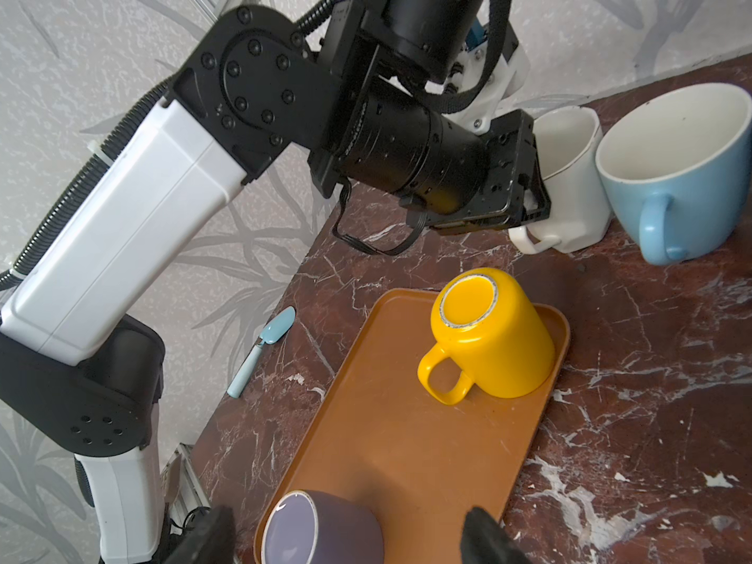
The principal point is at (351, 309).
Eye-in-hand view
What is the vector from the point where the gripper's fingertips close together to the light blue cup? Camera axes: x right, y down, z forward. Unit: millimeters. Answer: (223, -134, 143)
